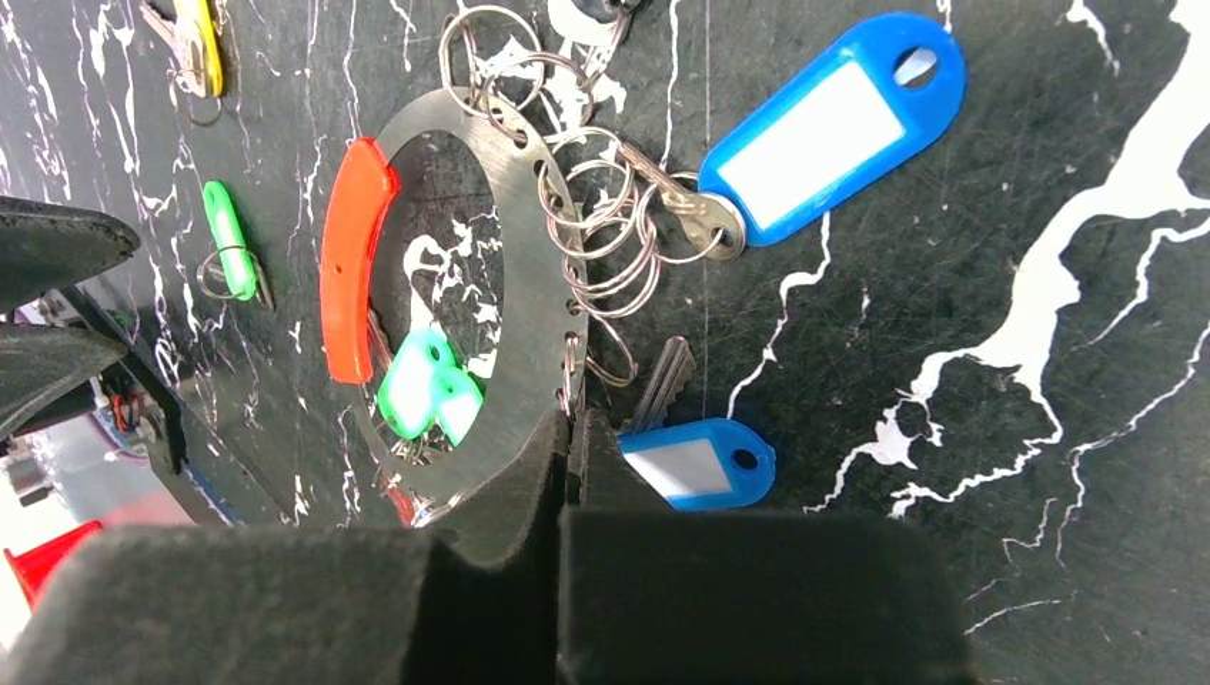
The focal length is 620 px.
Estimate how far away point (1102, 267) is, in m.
0.091
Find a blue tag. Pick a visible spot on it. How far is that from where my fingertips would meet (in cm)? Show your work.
Where the fingertips would meet: at (573, 422), depth ≈ 14.9 cm
Blue tag: at (846, 122), depth ≈ 10.1 cm
Forward = object depth − fingertip depth = 10.1 − 14.9 = -4.8 cm
Right of the fingertips ≈ 4.7 cm
Down from the fingertips ≈ -5.5 cm
Straight-line distance = √(forward² + right² + down²) = √((-4.8)² + 4.7² + (-5.5)²) = 8.7 cm
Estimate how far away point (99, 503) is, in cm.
65.1
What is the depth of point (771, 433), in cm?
13.4
